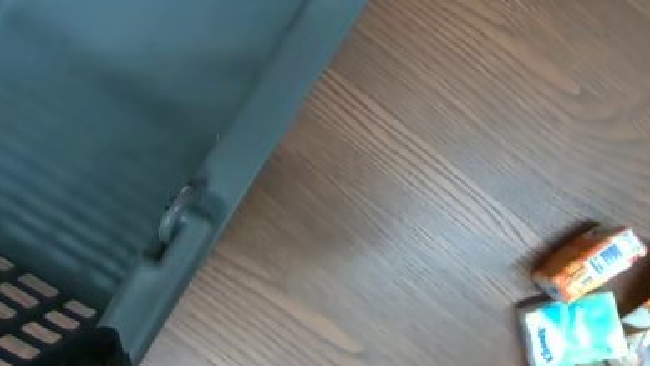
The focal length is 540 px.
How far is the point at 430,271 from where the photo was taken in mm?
441

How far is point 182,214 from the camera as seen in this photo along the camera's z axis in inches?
6.78

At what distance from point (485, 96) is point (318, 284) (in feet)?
0.683

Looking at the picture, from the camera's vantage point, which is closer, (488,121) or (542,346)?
(542,346)

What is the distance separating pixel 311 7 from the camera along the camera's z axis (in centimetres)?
17.6

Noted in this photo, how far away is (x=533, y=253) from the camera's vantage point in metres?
0.437

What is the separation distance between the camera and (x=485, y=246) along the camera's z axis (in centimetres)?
43.9

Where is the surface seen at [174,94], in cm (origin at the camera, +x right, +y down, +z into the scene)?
(-11.2, -6.7, 42.7)

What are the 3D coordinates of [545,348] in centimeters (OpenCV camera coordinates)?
(17.2, 13.0, 40.8)

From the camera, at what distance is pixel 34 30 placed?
1.409 feet

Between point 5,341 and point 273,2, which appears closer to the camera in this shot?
point 5,341

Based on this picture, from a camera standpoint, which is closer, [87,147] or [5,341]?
[5,341]

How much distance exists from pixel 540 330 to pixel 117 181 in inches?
13.47

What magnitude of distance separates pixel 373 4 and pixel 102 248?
0.283 meters

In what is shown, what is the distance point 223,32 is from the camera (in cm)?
42.6

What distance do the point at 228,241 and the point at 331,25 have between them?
0.300 metres

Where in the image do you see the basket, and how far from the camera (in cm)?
(109, 66), 42.8 cm

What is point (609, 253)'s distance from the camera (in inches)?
15.09
